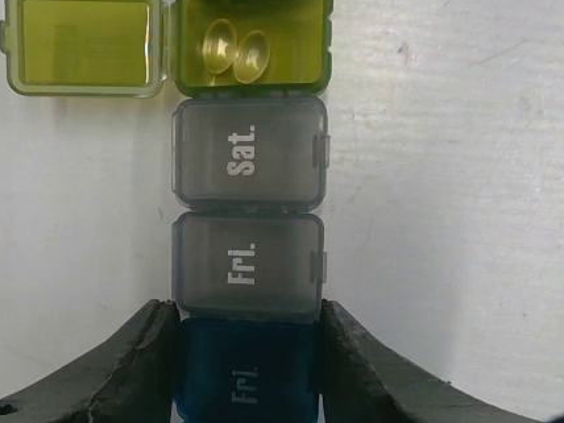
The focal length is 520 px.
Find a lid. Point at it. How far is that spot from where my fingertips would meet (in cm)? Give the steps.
Where the fingertips would meet: at (249, 314), depth ≈ 14.9 cm
Lid: at (74, 38), depth ≈ 13.4 cm
Forward = object depth - fingertip depth = 13.4 - 14.9 = -1.5 cm
Right of the fingertips ≈ -4.6 cm
Down from the fingertips ≈ -7.4 cm
Distance = sqrt(forward^2 + right^2 + down^2) = sqrt((-1.5)^2 + (-4.6)^2 + (-7.4)^2) = 8.8 cm
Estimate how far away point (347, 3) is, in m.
0.143
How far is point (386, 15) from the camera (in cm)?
14.2
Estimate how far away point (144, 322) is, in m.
0.121
